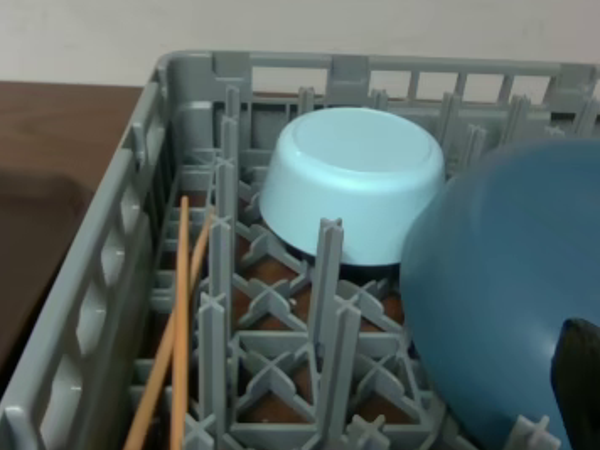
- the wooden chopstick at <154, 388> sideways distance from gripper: 5.8 cm to the left
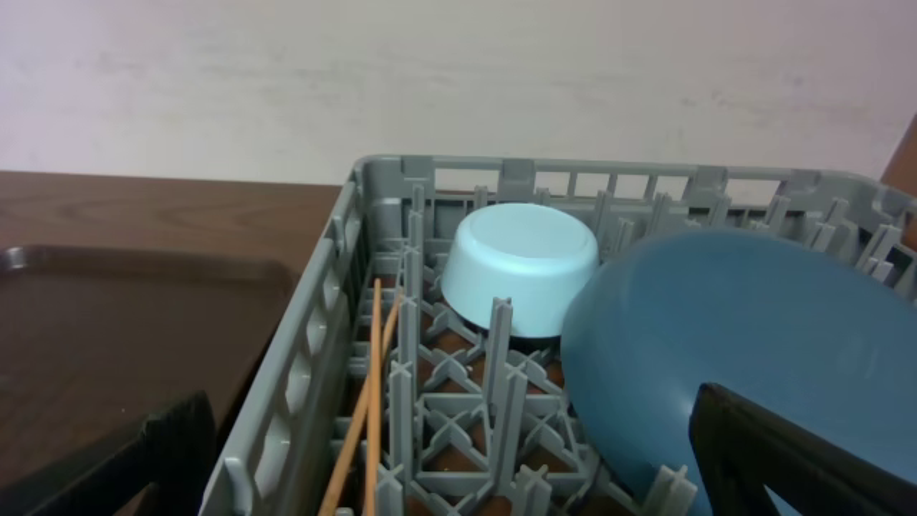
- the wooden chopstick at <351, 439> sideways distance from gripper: 5.8 cm to the left
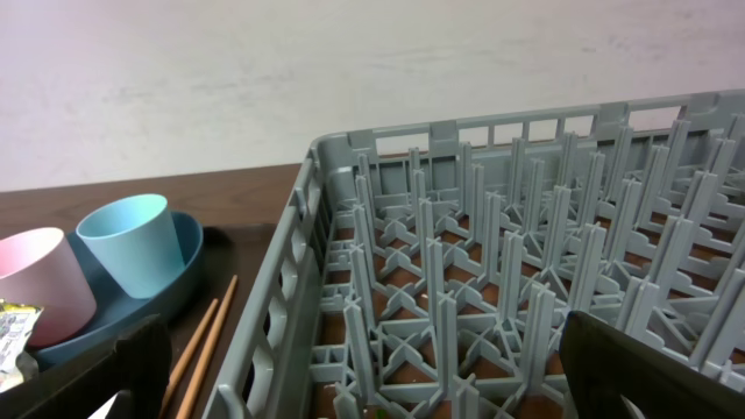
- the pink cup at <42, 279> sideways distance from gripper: 26.3 cm to the left
